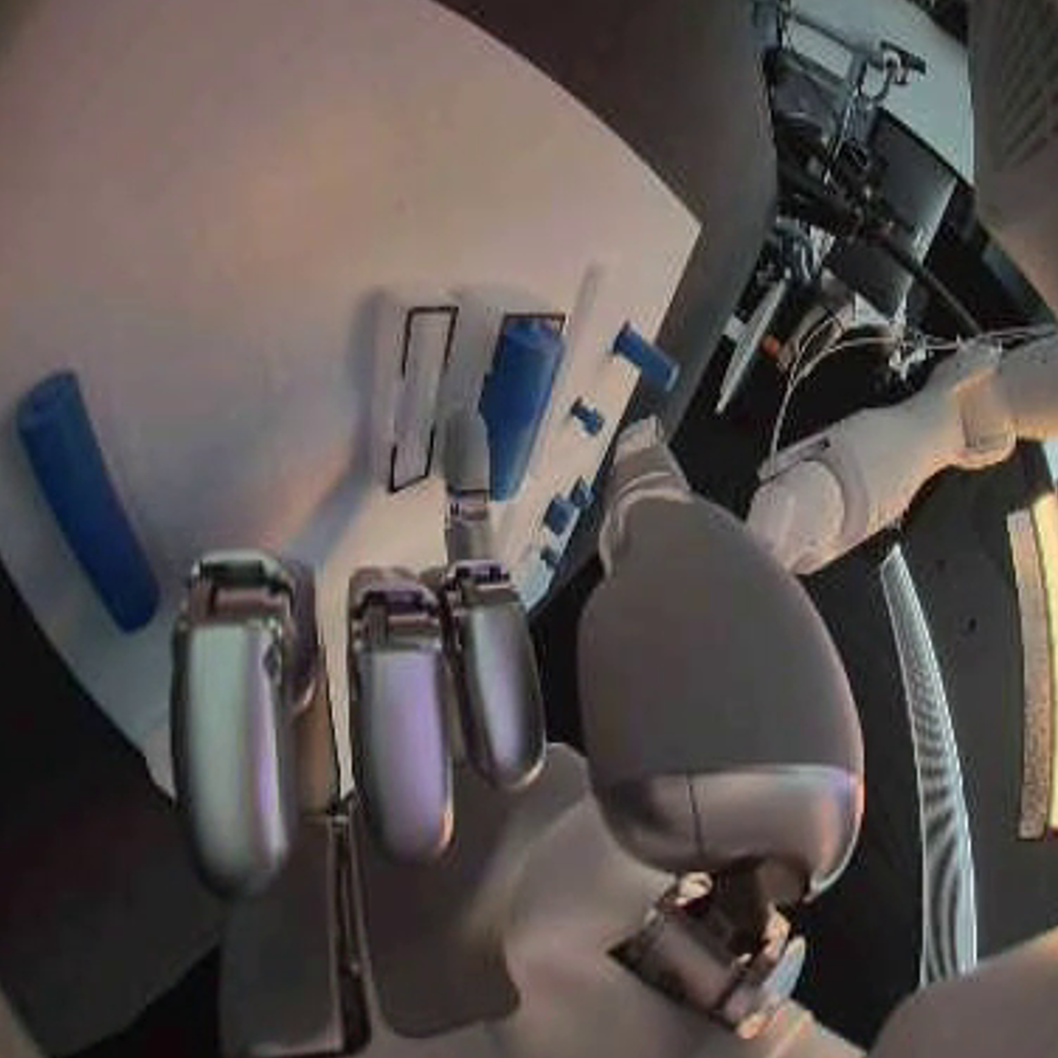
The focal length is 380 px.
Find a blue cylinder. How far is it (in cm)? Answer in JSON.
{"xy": [516, 392], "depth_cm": 13.4}
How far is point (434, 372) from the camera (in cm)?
11.4
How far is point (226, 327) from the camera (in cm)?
6.6
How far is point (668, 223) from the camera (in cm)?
21.4
